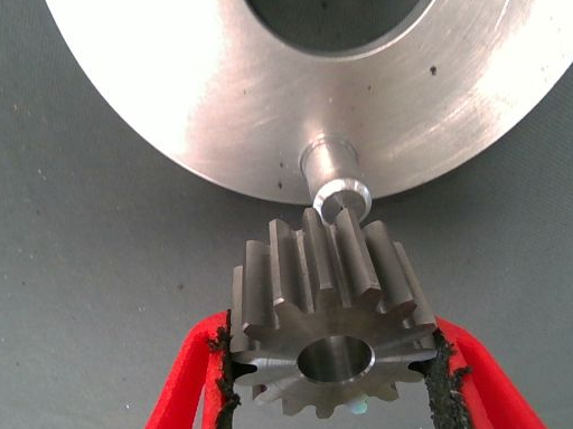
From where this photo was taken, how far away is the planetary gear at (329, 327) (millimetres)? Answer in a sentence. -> Seen from the camera, the planetary gear at (329, 327) lies at a depth of 80 millimetres.
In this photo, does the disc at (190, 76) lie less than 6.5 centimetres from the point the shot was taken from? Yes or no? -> No.
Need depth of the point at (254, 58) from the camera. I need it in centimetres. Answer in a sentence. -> Relative to the camera, the point at (254, 58) sits at a depth of 11.1 centimetres.
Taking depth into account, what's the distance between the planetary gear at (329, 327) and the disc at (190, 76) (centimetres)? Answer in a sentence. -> The estimated distance from the disc at (190, 76) to the planetary gear at (329, 327) is 7.3 centimetres.
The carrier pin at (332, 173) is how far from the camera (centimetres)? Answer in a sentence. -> The distance between the lens and the carrier pin at (332, 173) is 11.5 centimetres.
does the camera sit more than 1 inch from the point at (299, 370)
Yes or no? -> Yes.
